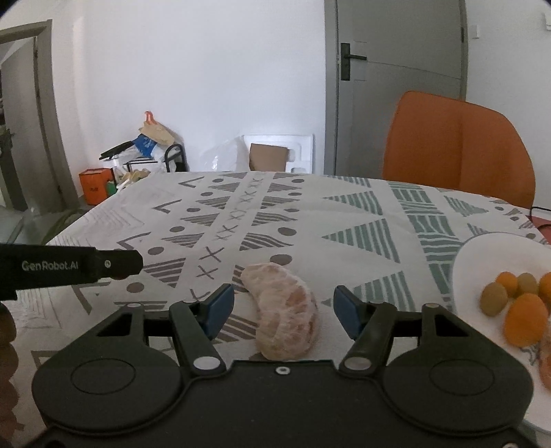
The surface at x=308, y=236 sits 26 cm from the camera.
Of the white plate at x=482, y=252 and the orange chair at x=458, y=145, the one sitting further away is the orange chair.
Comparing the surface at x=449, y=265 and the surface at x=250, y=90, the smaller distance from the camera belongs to the surface at x=449, y=265.
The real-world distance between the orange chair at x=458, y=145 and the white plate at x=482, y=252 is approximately 52 cm.
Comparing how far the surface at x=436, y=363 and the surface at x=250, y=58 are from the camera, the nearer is the surface at x=436, y=363.
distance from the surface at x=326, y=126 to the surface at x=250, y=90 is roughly 53 cm
